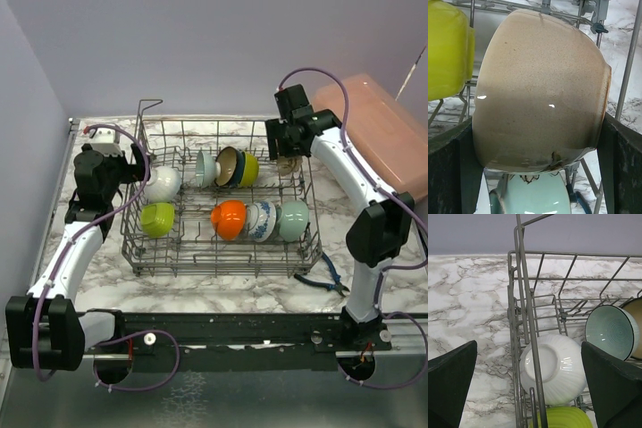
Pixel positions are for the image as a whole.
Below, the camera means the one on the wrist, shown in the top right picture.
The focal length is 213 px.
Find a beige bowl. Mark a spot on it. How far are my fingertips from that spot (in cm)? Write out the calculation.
Where the fingertips would meet: at (544, 113), depth ≈ 14.9 cm
Beige bowl: at (541, 90), depth ≈ 10.4 cm
Ahead = object depth − fingertip depth = 10.4 − 14.9 = -4.5 cm
Right of the fingertips ≈ 0.0 cm
Down from the fingertips ≈ -1.7 cm
Straight-line distance = √(ahead² + right² + down²) = √((-4.5)² + 0.0² + (-1.7)²) = 4.8 cm
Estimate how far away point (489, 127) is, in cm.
10.3
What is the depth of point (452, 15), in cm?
19.0
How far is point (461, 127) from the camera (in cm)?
10.7
